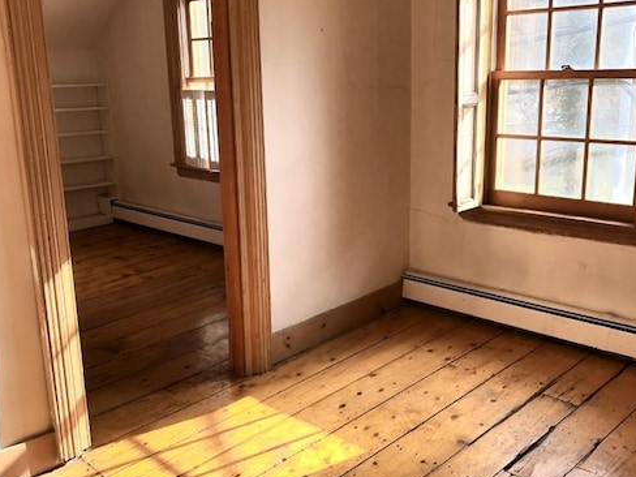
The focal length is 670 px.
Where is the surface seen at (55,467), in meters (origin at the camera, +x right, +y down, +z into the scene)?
(-1.04, 0.91, 2.69)

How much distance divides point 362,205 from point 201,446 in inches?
66.9

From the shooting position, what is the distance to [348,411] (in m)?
3.06

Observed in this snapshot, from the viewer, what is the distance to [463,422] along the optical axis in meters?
2.92

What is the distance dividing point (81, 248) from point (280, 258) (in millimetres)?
3109

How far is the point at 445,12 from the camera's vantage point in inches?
150

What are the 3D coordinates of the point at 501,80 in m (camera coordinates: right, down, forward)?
(1.01, -0.88, 3.72)

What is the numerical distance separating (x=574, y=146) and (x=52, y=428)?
2.80m

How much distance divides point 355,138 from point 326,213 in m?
0.45

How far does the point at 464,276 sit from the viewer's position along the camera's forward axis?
4060 millimetres

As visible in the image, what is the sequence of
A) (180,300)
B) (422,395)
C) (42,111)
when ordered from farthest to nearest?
(180,300)
(422,395)
(42,111)

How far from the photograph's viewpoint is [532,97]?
3621mm

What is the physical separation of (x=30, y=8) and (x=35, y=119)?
375 mm

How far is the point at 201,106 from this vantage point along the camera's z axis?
5.65 m

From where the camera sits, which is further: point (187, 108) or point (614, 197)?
point (187, 108)

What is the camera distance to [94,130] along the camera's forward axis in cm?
661

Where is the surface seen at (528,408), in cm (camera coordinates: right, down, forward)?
(95, 77, 302)

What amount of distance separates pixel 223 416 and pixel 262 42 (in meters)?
1.74

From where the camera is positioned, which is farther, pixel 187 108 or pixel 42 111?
pixel 187 108

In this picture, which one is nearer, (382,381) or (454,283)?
(382,381)

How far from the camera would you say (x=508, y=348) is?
365 centimetres

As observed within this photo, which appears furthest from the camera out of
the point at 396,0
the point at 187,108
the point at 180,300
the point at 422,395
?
the point at 187,108

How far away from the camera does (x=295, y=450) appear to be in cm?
276
